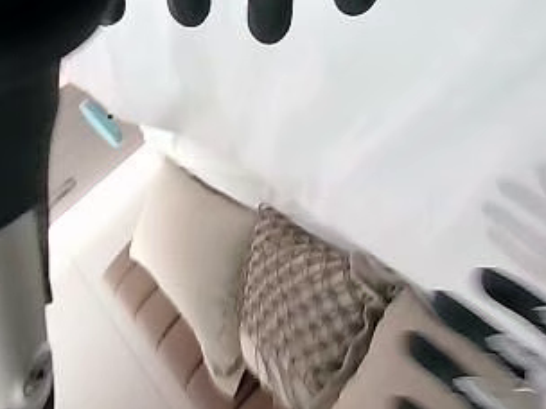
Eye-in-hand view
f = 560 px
Q1. How long would a straight line from the surface at <11, 182> to the surface at <15, 332> be?
a) 23 mm b) 83 mm c) 44 mm d) 160 mm
A1. a)

Q2. Is the surface at <27, 228> less than 170 mm away from where the picture was taken?
a) Yes b) No
A2. a)

Q3. Could you check which is nearer to the camera, the surface at <11, 182> or the surface at <484, 4>?
a) the surface at <484, 4> b) the surface at <11, 182>
A3. b)

Q4. Estimate the camera's range to the surface at <17, 307>.
a) 73 mm b) 157 mm
A4. a)

Q5. How far into the scene is the surface at <15, 332>, counting from the camera?
a) 130 mm b) 74 mm c) 42 mm
A5. b)

Q6. Give me the range from the camera to the surface at <534, 171>.
a) 167 mm b) 318 mm
A6. b)

Q7. What distance is there between the surface at <534, 171> and the surface at <17, 305>?
a) 300 mm b) 109 mm c) 181 mm
A7. a)

Q8. the depth at the surface at <17, 305>?
a) 72 mm b) 112 mm c) 173 mm
A8. a)

